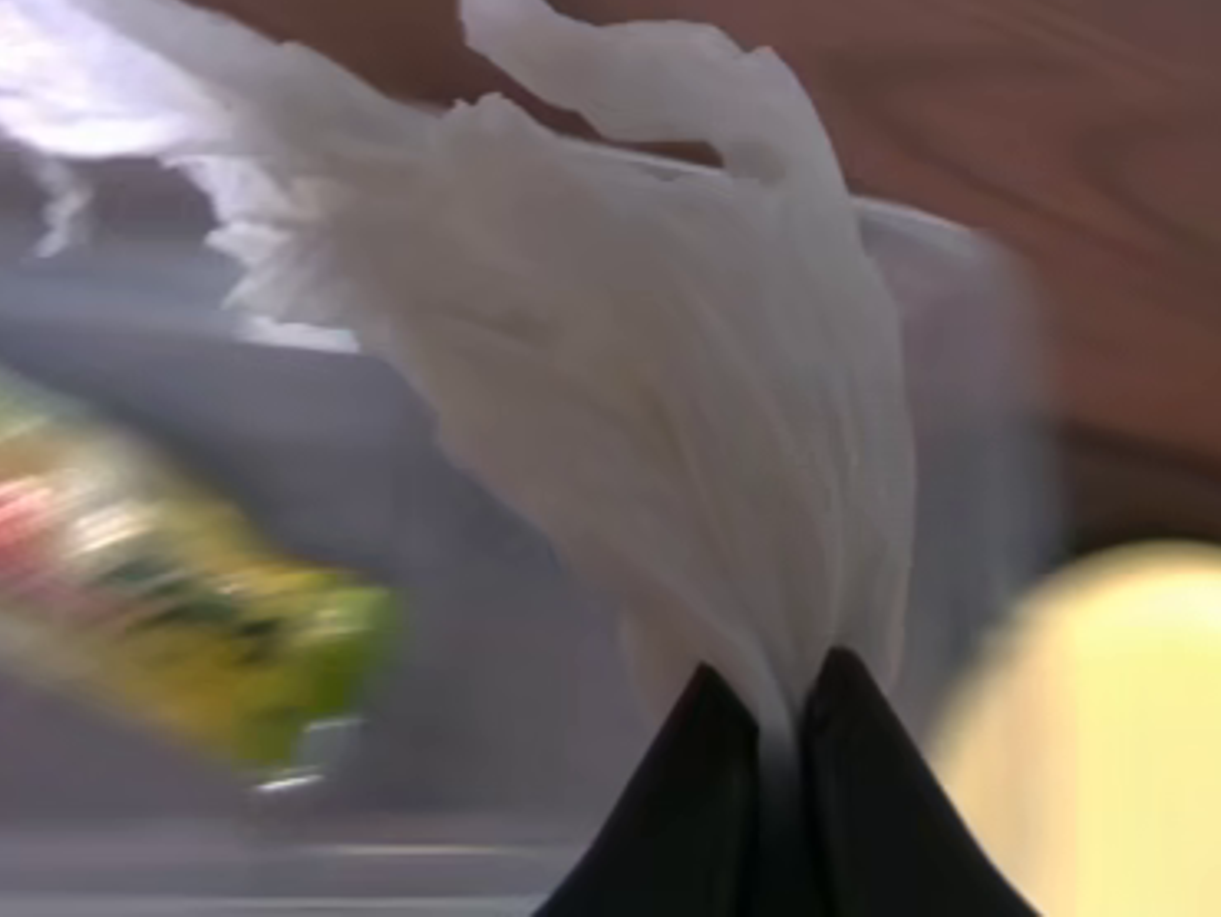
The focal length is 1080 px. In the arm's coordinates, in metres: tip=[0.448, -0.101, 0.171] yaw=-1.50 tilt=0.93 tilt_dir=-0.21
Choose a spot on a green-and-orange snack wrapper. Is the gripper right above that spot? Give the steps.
Green-and-orange snack wrapper: pixel (34, 539)
Going straight down, the gripper lands at: (496, 761)
Error right in the image ~ -0.097 m
Error up in the image ~ 0.039 m
Image right, in the arm's axes = (cos(yaw), sin(yaw)) = (cos(-1.50), sin(-1.50)) = (0.071, -0.997)
Image up, in the arm's axes = (-sin(yaw), cos(yaw)) = (0.997, 0.071)
Move = error right * image right + error up * image up = -0.097 * (0.071, -0.997) + 0.039 * (0.997, 0.071) = (0.032, 0.099) m
Goal = tip + move = (0.448, -0.101) + (0.032, 0.099) = (0.480, -0.002) m
Distance to move = sqrt(0.032**2 + 0.099**2) = 0.104 m
Lined up (within 0.02 m)? 0.104 >= 0.02, so no
